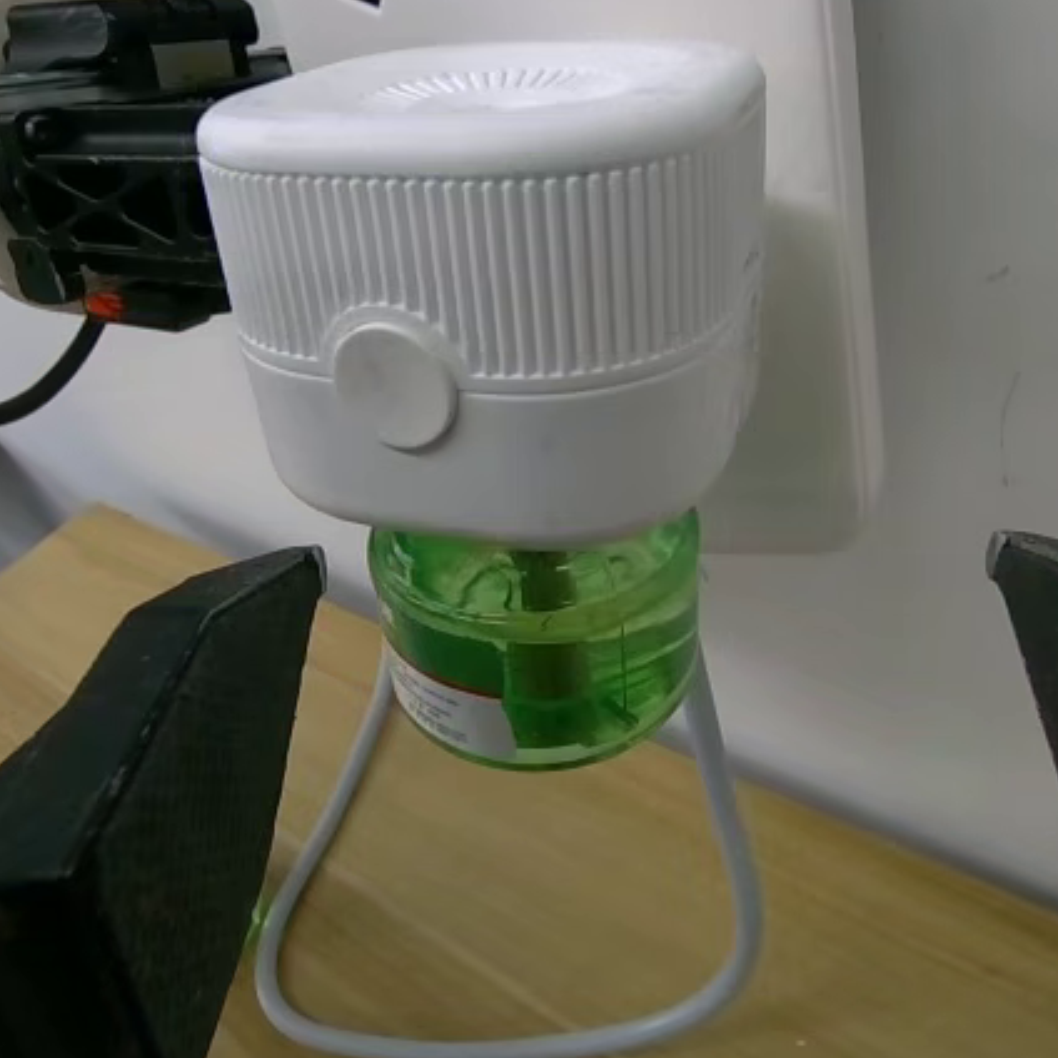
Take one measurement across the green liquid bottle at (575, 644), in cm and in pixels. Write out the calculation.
Physical size ≈ 4.1 cm
Opposite edges: (385, 655), (694, 638)
Size in pixels = √((694 - 385)² + (655 - 638)²) = 309 px
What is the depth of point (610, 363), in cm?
8.3
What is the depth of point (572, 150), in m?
0.075
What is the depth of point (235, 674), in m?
0.078
